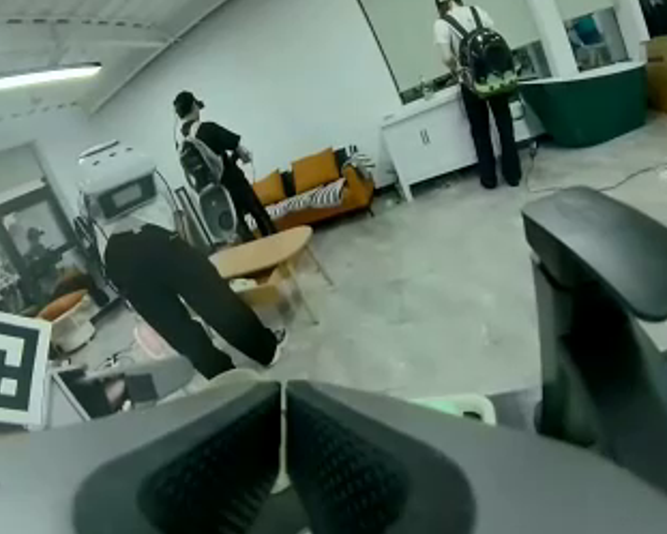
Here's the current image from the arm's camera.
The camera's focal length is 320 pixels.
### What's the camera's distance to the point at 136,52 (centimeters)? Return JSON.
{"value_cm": 304.5}

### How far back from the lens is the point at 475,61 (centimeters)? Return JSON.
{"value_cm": 183.8}

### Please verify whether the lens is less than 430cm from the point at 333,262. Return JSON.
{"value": true}

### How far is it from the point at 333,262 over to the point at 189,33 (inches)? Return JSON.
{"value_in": 128.8}

